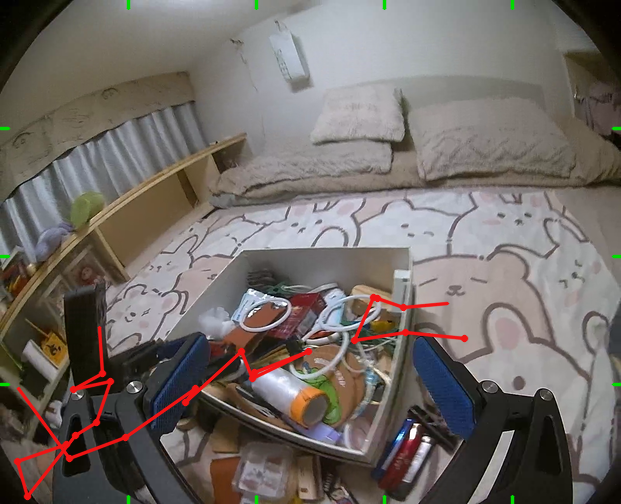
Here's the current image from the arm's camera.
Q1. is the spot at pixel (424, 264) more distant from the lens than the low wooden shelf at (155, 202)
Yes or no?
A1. no

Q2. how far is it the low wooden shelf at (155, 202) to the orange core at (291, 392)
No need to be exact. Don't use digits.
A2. one hundred twenty-five centimetres

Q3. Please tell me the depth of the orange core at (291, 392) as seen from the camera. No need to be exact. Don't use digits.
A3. twenty-two centimetres

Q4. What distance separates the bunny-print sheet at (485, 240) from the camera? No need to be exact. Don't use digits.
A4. forty-two centimetres

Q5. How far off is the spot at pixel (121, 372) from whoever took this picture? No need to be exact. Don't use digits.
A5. fifteen centimetres

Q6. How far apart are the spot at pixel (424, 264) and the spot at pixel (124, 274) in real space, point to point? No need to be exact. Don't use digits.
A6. ninety-seven centimetres

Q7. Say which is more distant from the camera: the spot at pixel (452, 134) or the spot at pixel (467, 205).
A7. the spot at pixel (452, 134)

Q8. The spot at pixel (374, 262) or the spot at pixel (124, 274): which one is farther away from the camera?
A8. the spot at pixel (124, 274)

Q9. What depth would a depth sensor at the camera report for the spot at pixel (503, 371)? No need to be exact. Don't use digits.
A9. twenty-two centimetres

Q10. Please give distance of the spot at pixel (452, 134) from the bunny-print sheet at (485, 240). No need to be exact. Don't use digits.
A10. forty-seven centimetres

